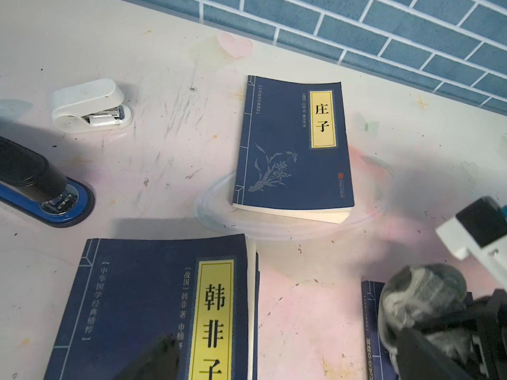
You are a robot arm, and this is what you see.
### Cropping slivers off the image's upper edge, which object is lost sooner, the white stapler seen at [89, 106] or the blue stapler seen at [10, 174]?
the white stapler

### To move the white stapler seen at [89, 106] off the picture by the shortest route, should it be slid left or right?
left

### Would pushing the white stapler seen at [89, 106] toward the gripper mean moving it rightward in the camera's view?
yes

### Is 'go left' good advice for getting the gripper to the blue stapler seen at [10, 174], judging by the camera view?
yes

